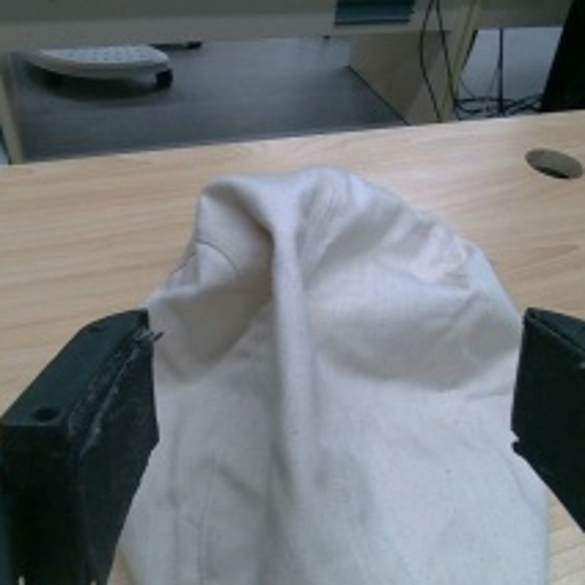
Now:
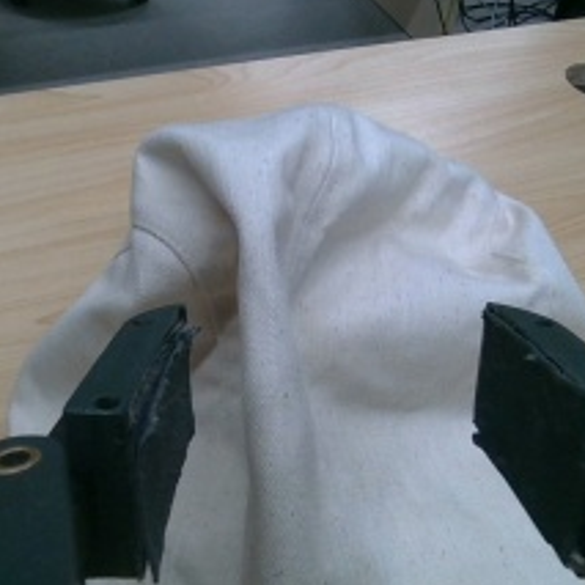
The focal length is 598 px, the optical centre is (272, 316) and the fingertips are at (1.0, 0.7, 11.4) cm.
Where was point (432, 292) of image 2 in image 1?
[400, 292]
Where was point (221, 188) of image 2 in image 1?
[261, 213]
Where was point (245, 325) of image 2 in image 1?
[277, 308]
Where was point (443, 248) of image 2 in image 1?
[412, 270]
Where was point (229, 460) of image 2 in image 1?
[256, 404]
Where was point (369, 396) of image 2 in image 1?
[355, 362]
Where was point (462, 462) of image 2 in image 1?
[423, 418]
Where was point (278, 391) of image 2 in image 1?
[297, 355]
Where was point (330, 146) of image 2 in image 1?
[332, 192]
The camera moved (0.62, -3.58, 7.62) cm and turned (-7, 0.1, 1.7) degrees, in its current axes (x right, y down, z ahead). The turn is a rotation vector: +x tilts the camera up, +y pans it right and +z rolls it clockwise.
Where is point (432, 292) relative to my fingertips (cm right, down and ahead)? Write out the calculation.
Match in image 1: (400, 292)
Lens distortion: small
Without the rotation = (400, 292) rotated by (7, -0.1, -1.7) degrees = (399, 214)
Parallax in y = 214 - 292 = -78 px
Pixels from centre = 214 - 316 = -102 px
Depth = (focal length × move down - pixels from centre × move ahead) / parallax = (598 × (-3.58) - (-102) × 7.62) / (-78) = (-2140.84 - (-777.24)) / (-78) = -1363.6 / (-78) = 17.5 cm
Right of the camera = (x - centre x) × depth / focal length = (432 - 272) × 17.5 / 598 = 4.7 cm
Down from the camera = (y - centre y) × depth / focal length = (292 - 316) × 17.5 / 598 = -0.7 cm
From the fingertips = (right, down, depth) - fingertips = (4.7, -0.7, 17.5) - (1.0, 0.7, 11.4) = (3.7, -1.4, 6.1) cm
Would closing now pinch that exact spot? no
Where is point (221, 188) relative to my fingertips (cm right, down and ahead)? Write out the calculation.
Match in image 1: (261, 213)
Lens distortion: small
Without the rotation = (261, 213) rotated by (7, -0.1, -1.7) degrees = (255, 136)
Parallax in y = 136 - 188 = -52 px
Pixels from centre = 136 - 316 = -180 px
Depth = (focal length × move down - pixels from centre × move ahead) / parallax = (598 × (-3.58) - (-180) × 7.62) / (-52) = (-2140.84 - (-1371.6)) / (-52) = -769.24 / (-52) = 14.8 cm
Right of the camera = (x - centre x) × depth / focal length = (221 - 272) × 14.8 / 598 = -1.3 cm
Down from the camera = (y - centre y) × depth / focal length = (188 - 316) × 14.8 / 598 = -3.2 cm
From the fingertips = (right, down, depth) - fingertips = (-1.3, -3.2, 14.8) - (1.0, 0.7, 11.4) = (-2.3, -3.9, 3.4) cm
Would closing now pinch that exact spot? no
